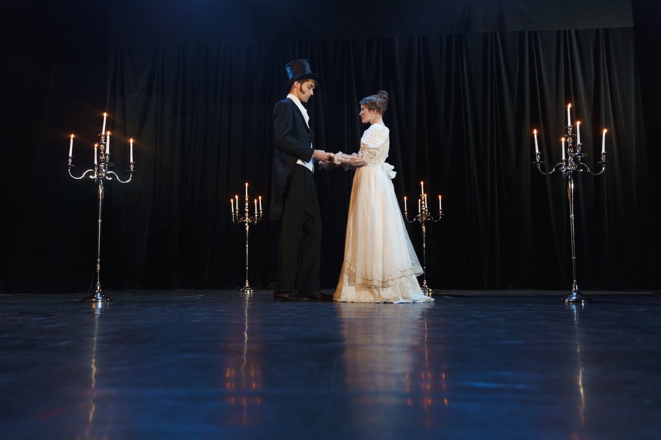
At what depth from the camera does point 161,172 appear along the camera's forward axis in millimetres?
6828

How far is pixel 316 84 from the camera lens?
4.10 m

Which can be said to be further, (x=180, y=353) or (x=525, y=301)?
(x=525, y=301)

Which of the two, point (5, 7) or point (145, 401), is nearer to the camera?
point (145, 401)

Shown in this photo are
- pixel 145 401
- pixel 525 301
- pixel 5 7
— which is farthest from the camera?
pixel 5 7

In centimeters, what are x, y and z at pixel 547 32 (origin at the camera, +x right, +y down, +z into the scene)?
(258, -223, 648)

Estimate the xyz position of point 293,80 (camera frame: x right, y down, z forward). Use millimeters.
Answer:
(-268, -1018, 3992)

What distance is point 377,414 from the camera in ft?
2.39

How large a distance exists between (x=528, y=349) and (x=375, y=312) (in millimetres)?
1324

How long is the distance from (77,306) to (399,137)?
4229mm

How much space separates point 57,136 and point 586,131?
20.1ft

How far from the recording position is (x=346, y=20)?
6.61m

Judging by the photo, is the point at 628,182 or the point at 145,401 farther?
the point at 628,182

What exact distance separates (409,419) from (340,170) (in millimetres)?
5873

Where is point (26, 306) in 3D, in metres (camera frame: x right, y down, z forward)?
(-1.94, 0.55, 3.48)

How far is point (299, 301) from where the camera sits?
357 cm

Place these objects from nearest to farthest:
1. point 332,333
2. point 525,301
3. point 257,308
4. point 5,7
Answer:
point 332,333
point 257,308
point 525,301
point 5,7

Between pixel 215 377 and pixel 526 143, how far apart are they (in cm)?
607

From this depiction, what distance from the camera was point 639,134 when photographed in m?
6.30

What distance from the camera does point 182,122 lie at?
693 cm

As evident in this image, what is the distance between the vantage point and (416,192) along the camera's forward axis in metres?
6.44

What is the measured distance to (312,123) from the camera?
669cm

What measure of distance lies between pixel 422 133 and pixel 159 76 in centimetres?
341
